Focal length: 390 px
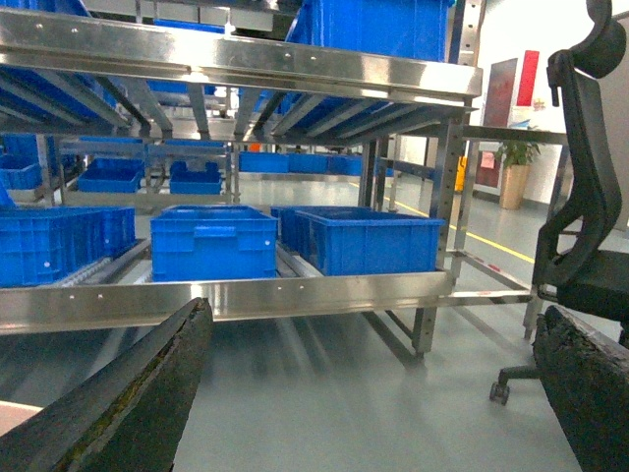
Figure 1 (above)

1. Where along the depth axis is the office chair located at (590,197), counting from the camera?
95.2 cm
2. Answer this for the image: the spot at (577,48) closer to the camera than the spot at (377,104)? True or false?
true
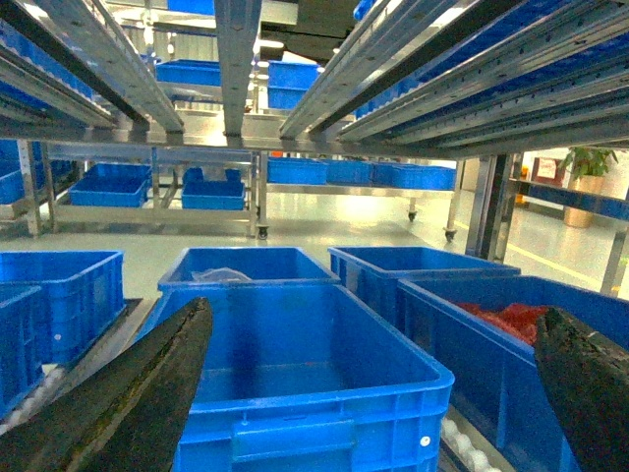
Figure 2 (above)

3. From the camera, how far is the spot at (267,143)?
108.0 cm
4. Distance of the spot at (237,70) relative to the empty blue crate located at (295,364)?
52.4 cm
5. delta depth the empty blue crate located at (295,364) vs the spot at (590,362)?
67.3 cm
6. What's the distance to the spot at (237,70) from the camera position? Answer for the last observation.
49.3 cm
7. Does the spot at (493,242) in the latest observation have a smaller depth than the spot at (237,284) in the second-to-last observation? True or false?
false
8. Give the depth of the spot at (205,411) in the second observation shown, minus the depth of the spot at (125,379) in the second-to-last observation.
24.4 cm
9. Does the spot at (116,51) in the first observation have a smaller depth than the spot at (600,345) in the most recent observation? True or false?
false
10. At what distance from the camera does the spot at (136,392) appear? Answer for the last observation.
6.9 cm
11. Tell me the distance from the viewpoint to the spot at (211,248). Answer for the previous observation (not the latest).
100.3 cm
